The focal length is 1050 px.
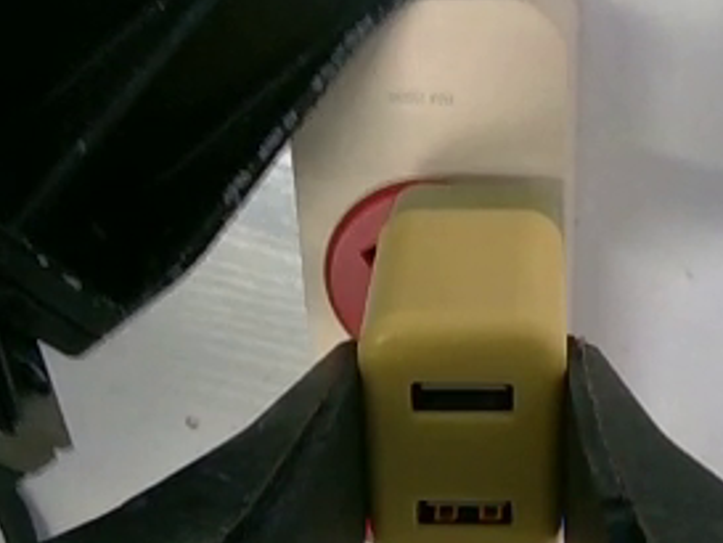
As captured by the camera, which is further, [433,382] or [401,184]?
[401,184]

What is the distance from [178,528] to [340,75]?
0.296 feet

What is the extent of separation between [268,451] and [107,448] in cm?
14.3

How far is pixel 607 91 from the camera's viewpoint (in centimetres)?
17.6

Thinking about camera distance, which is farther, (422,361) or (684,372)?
(684,372)

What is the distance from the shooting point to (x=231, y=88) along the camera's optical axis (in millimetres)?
140

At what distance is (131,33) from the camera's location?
5.09 inches

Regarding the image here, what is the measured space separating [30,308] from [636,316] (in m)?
0.111

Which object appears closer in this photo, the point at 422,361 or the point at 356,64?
the point at 422,361

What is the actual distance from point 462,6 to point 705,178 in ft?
0.192

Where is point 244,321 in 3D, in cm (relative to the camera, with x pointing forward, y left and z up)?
(21.4, 2.3, -1.0)

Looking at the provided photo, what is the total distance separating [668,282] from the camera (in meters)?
0.190

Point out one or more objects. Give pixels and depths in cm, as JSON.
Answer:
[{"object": "plug", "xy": [464, 377], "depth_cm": 13.3}, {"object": "cream power strip", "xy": [478, 72], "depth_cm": 15.6}]

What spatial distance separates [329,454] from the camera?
0.336 ft

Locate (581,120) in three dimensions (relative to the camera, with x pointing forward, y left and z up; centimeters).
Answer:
(17.9, -3.9, 2.7)

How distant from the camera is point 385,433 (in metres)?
0.138

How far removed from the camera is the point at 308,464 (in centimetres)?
10.2

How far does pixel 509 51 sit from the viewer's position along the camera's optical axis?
15.3 cm
